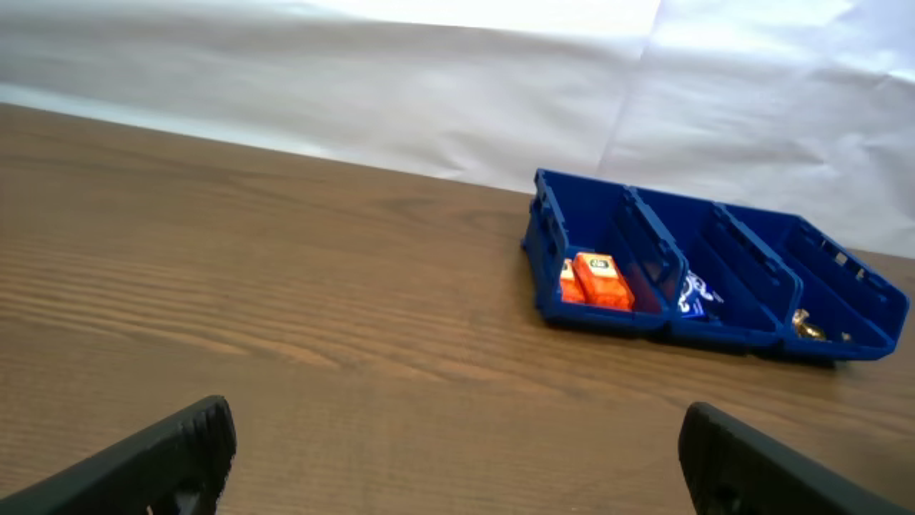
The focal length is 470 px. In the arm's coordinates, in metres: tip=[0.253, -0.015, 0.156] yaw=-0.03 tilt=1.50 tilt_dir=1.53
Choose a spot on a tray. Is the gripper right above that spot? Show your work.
Tray: pixel (651, 215)
Spot straight below the gripper: below the image
Gap right in the image ≈ 0.177 m
Gap up in the image ≈ 0.321 m
Image right, in the arm's axes = (cos(yaw), sin(yaw)) = (cos(-0.03), sin(-0.03)) = (1.000, -0.030)
Image up, in the arm's axes = (-sin(yaw), cos(yaw)) = (0.030, 1.000)
Move = gap right × image right + gap up × image up = 0.177 × (1.000, -0.030) + 0.321 × (0.030, 1.000) = (0.187, 0.316) m
New position = tip + move = (0.253, -0.015) + (0.187, 0.316) = (0.440, 0.301) m
Length of the move = √(0.187² + 0.316²) = 0.367 m
Lined up (within 0.02 m)? 0.367 ≥ 0.02, so no
